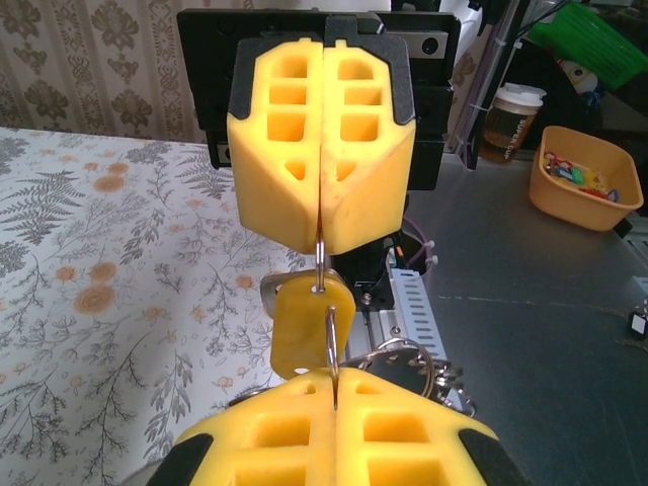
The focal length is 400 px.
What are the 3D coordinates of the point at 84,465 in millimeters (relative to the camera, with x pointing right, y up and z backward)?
(-196, -179, -315)

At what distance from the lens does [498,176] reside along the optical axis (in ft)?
2.455

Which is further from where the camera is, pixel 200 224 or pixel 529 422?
pixel 200 224

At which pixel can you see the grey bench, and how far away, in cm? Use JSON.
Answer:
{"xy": [527, 305], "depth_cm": 51.4}

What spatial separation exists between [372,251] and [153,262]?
0.884ft

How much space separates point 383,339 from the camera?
17.50 inches

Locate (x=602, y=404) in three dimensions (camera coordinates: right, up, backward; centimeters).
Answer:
(29.9, -17.4, -42.3)

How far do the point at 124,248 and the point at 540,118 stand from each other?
2.669 ft

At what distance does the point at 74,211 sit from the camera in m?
0.524

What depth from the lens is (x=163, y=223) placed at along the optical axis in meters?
0.532

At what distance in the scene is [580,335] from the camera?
0.489 meters

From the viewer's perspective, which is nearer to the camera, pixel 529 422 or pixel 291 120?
pixel 291 120

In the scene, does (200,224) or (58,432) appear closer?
(58,432)

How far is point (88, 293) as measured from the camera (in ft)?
1.423

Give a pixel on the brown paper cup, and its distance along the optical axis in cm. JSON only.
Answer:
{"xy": [513, 120], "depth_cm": 72.3}

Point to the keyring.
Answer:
(321, 267)

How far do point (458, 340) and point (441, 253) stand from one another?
0.147 m

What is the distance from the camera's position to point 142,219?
20.90 inches

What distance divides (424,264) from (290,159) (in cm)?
47.4

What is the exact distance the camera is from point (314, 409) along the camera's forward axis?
0.072 m
